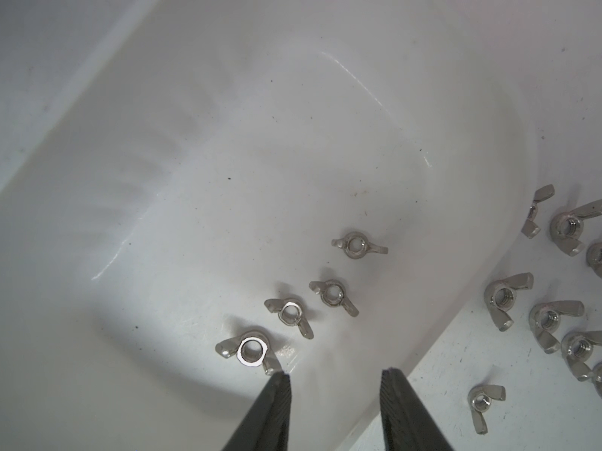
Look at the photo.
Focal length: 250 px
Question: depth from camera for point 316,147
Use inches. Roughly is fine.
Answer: 6 in

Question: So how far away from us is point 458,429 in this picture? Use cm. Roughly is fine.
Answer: 17 cm

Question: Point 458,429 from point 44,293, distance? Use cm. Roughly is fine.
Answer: 27 cm

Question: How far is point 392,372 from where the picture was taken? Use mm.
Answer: 84 mm

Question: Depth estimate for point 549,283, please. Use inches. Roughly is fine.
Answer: 7 in

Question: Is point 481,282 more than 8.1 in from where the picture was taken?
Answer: No

